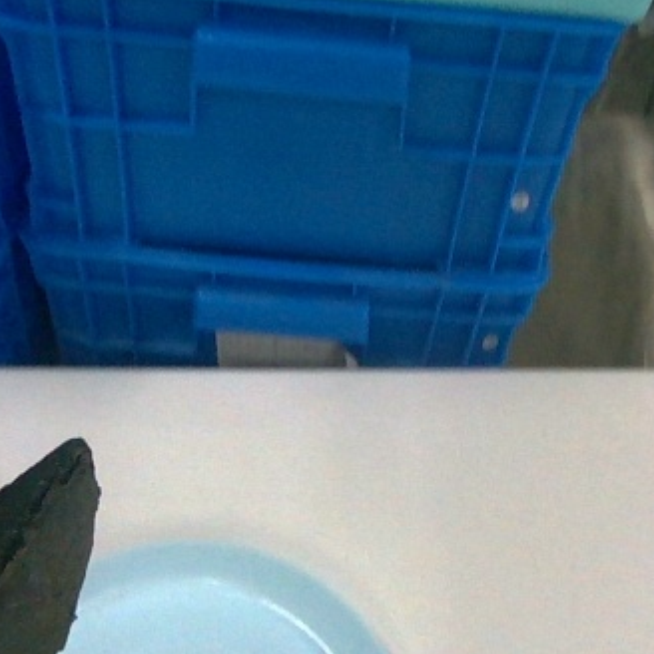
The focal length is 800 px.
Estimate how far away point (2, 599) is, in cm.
7.6
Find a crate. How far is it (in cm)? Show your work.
Location: (202, 120)
Endpoints: (14, 74), (560, 167)
Apparent span = sqrt((560 - 14)^2 + (167 - 74)^2) = 554 px
True span ≈ 29.0 cm
Depth = focal length * true span / apparent span = 800 * 29.0 / 554 = 41.9 cm
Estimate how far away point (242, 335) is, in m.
0.505
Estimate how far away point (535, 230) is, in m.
0.470
